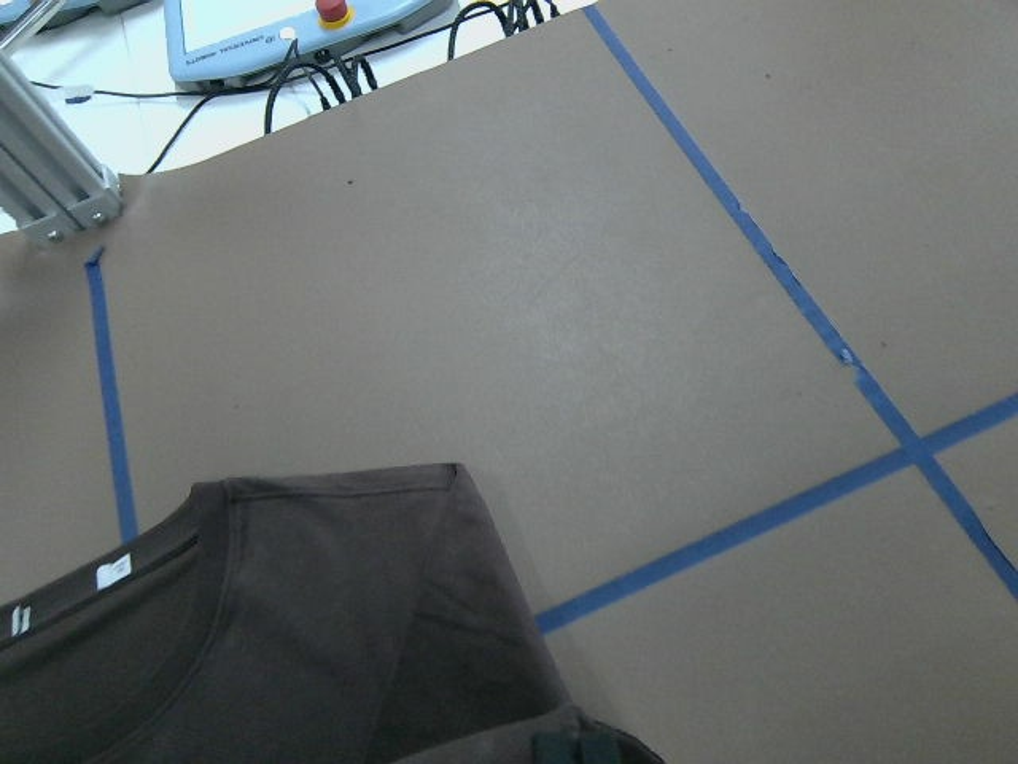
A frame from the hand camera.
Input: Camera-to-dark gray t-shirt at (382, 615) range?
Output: 36.7cm
